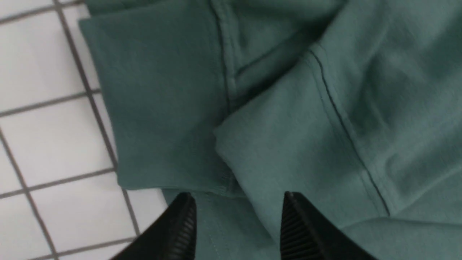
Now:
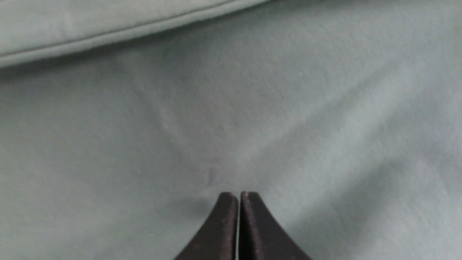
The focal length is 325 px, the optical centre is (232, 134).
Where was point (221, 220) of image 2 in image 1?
on the gripper
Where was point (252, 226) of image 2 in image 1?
on the gripper
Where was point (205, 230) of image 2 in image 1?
on the gripper
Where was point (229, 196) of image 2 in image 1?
on the gripper
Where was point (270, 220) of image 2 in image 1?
on the gripper
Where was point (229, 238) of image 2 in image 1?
on the gripper
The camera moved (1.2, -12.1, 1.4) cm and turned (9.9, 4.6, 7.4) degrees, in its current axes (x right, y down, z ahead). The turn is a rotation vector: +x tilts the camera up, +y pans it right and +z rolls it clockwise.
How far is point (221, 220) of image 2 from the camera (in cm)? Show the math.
In image 1: it moves with the camera, so can't triangulate
Estimated depth ≈ 9.2 cm
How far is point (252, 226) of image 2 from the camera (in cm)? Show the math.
In image 1: it moves with the camera, so can't triangulate
Estimated depth ≈ 9.0 cm
